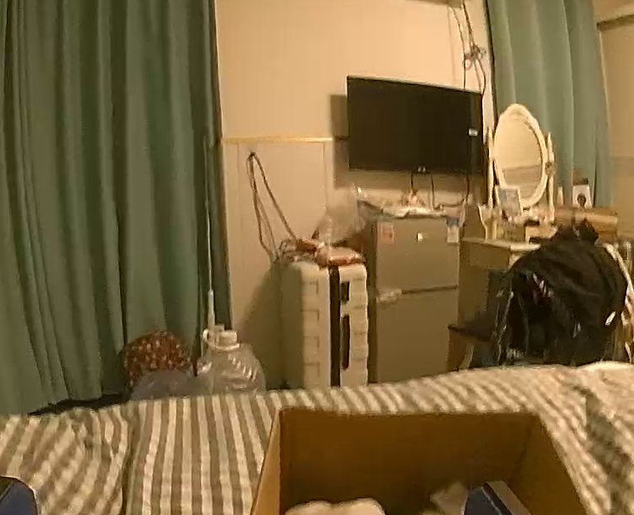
Camera distance of the spot at (109, 307), in metres? No need to be exact.
2.2

From this vantage point, how far off is the spot at (140, 1), in metres? No need to be exact.
2.1

Please tell me the depth of the spot at (250, 268) as seen from the camera. Use metres. No need to be exact.
2.3

Compute the norm of the vector from the spot at (560, 2) to the spot at (423, 67). Use metres. No need to be exact.
1.1

